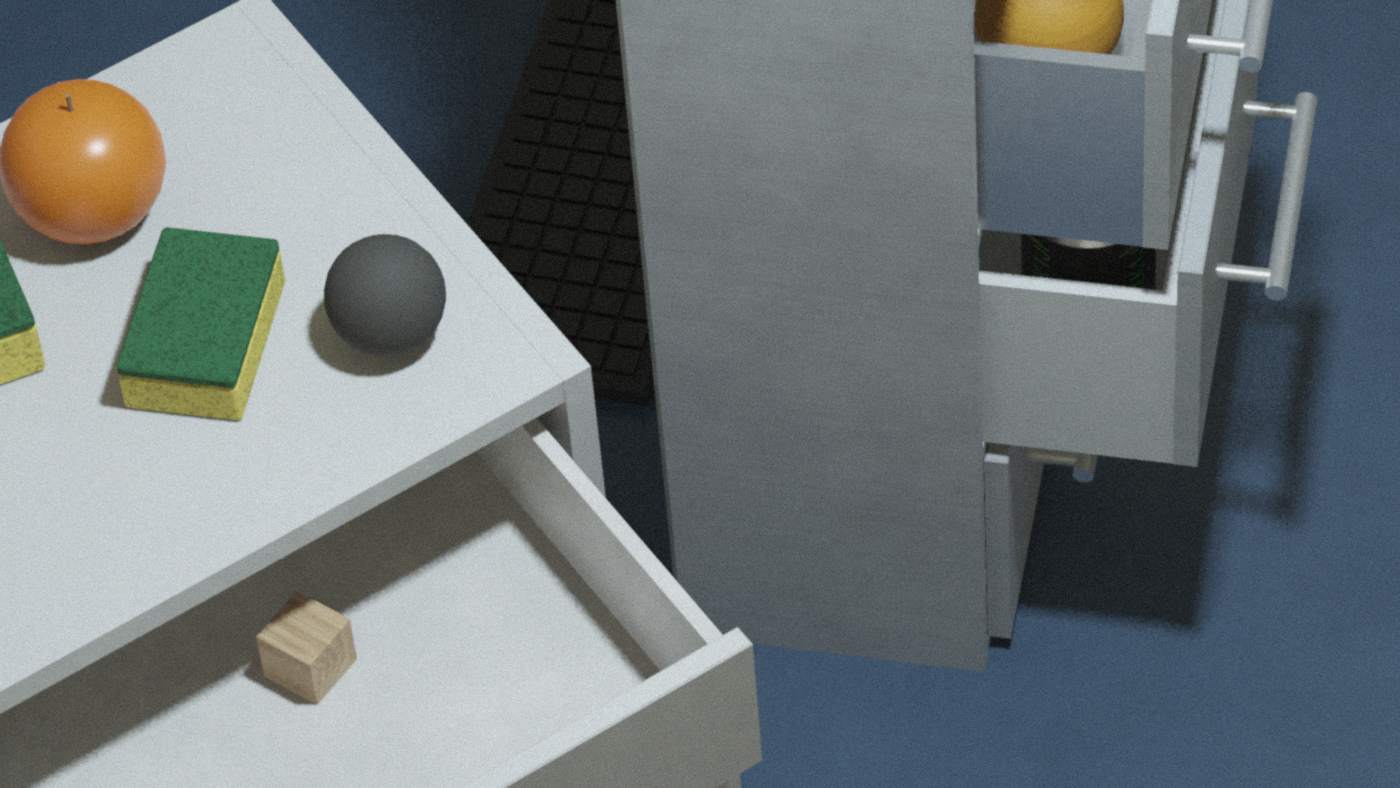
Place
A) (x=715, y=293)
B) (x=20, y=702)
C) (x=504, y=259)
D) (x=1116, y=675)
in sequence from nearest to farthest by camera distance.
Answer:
(x=20, y=702)
(x=715, y=293)
(x=1116, y=675)
(x=504, y=259)

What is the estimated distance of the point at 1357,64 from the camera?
9.737 ft

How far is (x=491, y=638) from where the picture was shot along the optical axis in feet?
8.042

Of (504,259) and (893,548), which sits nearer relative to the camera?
(893,548)

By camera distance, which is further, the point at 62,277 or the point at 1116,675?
the point at 1116,675

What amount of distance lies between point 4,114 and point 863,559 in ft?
2.104

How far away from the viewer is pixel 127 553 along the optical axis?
2.359 meters

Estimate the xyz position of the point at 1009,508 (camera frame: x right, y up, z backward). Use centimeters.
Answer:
(15.6, -5.8, -263.2)

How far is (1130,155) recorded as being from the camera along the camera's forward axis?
94.73 inches

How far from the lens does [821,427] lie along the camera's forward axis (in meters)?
2.581

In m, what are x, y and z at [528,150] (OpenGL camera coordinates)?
(-0.097, 0.137, -2.939)

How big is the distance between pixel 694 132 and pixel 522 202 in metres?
0.503

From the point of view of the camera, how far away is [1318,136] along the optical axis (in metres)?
2.935

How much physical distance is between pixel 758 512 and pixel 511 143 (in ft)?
1.261

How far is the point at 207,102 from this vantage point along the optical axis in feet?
8.303

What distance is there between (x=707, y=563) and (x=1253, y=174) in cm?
43.8

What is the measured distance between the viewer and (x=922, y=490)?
260.5cm
